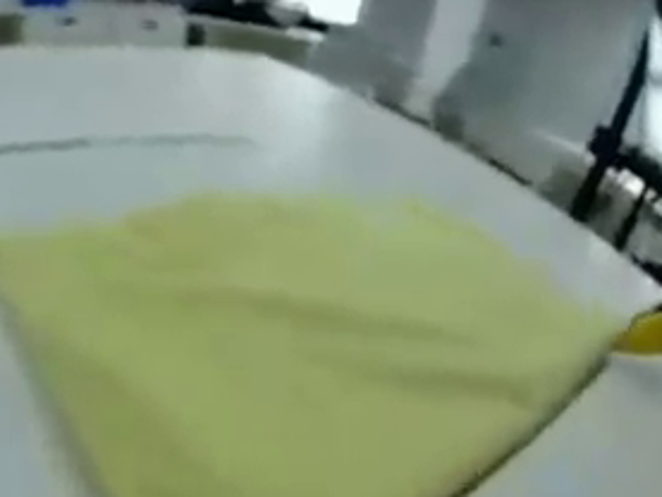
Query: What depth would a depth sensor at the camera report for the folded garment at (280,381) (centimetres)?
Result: 18 cm, roughly.
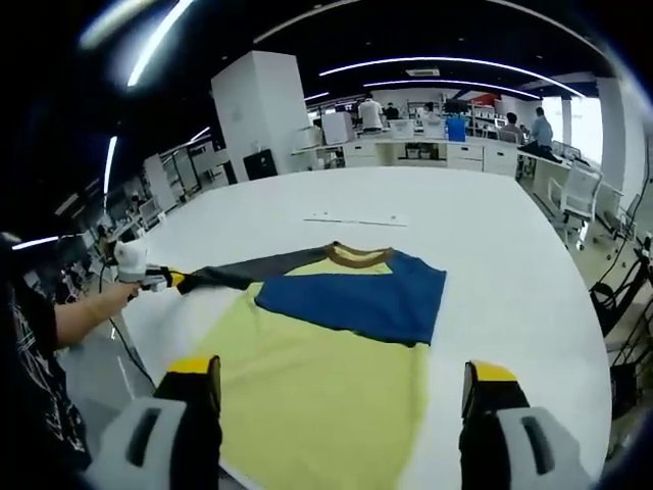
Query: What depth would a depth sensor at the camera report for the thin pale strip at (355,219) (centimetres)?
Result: 56 cm, roughly.
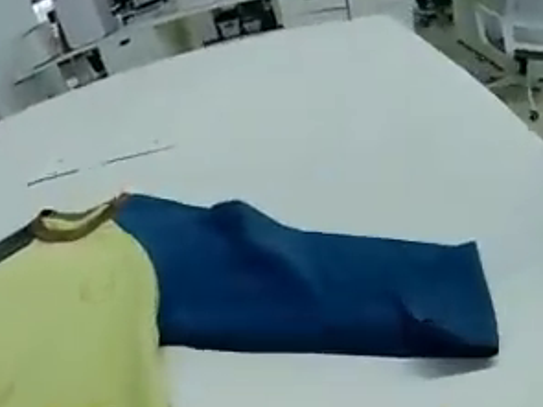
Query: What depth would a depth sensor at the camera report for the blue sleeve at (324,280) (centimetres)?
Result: 27 cm, roughly.
